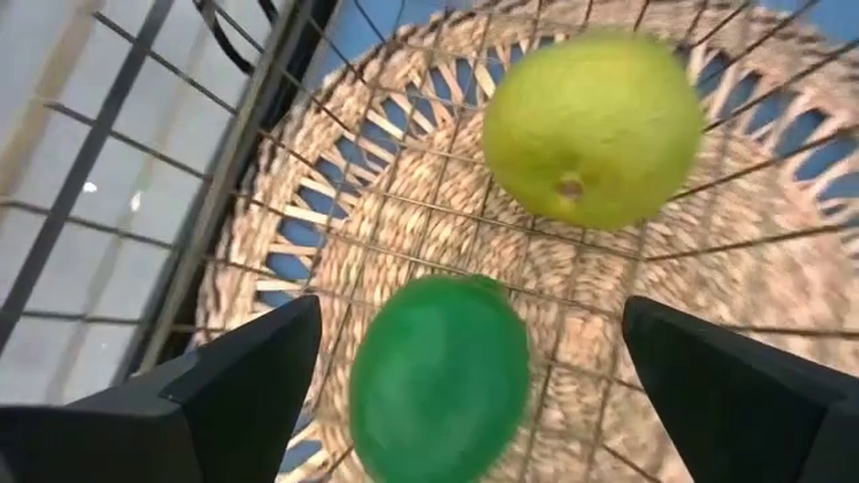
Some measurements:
Q: Sorting the yellow-green fruit at 591,128 and the green fruit at 436,376 by pixel x in descending order, which comes first, the green fruit at 436,376 or the yellow-green fruit at 591,128?
A: the yellow-green fruit
Q: In Hebrew reading order, which of the green fruit at 436,376 or the yellow-green fruit at 591,128 would be read first?
A: the yellow-green fruit
